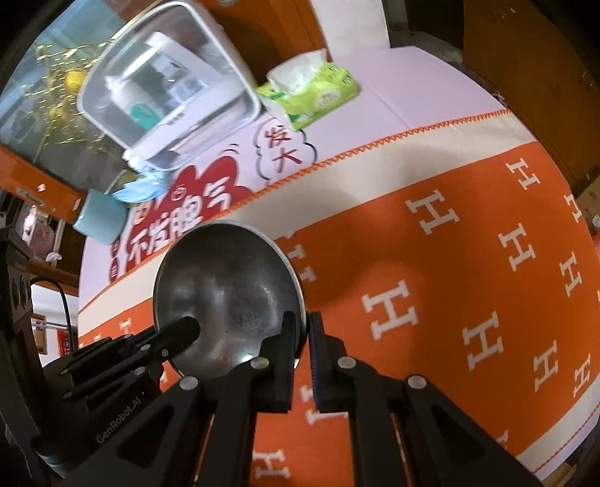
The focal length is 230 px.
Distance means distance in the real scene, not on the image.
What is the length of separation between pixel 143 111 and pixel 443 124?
48.8 cm

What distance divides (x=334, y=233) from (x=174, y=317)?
7.06 inches

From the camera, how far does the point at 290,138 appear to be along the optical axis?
316mm

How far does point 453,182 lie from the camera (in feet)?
0.710

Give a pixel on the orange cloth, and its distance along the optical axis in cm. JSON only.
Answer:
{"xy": [431, 300], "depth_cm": 19.5}

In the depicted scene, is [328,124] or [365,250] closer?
[365,250]

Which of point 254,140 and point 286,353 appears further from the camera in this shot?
point 254,140

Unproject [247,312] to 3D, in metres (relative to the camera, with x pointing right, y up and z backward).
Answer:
(-0.037, -0.038, -0.151)

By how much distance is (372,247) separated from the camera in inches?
9.06

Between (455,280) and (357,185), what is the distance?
0.504 feet

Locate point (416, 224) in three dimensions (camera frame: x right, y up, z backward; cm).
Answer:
(12.3, 3.5, -22.0)

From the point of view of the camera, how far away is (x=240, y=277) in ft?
0.494

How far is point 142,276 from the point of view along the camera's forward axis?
34.3 centimetres

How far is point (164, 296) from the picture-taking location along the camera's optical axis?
143mm

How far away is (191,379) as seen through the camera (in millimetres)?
65

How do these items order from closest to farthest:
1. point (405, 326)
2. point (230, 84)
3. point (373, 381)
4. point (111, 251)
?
point (373, 381) → point (405, 326) → point (230, 84) → point (111, 251)

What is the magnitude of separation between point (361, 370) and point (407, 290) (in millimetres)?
159

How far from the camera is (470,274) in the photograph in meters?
0.187
